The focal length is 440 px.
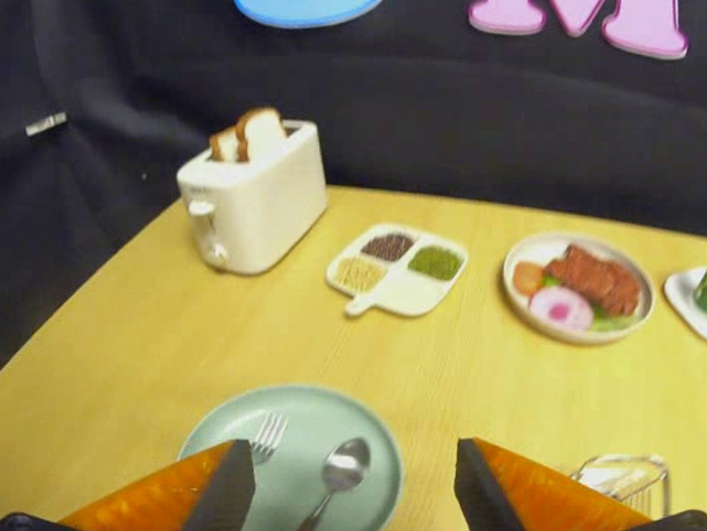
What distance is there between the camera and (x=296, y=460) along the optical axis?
0.35m

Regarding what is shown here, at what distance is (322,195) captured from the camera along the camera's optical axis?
69.9cm

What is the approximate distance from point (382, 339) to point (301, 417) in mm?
144

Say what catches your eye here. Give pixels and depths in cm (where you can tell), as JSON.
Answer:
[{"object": "table", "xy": [139, 340], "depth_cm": 50.8}, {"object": "fork", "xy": [267, 435], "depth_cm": 37.4}, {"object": "wire cutlery holder", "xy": [626, 480]}]

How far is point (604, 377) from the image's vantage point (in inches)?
15.52

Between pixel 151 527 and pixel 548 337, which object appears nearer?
pixel 151 527

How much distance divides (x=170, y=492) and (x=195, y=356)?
0.41 m

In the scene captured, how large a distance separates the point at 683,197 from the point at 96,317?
0.96 meters

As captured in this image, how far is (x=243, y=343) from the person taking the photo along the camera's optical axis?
49.7 cm

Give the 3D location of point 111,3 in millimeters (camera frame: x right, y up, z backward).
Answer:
(-491, 611, -626)

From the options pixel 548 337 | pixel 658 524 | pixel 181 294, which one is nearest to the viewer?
pixel 658 524

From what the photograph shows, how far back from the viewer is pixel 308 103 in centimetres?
71.0

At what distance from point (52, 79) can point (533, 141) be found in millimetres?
983

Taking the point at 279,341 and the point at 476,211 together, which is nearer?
the point at 279,341

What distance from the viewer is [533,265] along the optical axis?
1.790ft

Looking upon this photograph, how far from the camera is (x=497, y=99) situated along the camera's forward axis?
1.986 feet

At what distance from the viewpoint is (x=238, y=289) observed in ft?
1.92

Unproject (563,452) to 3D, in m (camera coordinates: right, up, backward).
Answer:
(0.190, -0.194, -0.330)
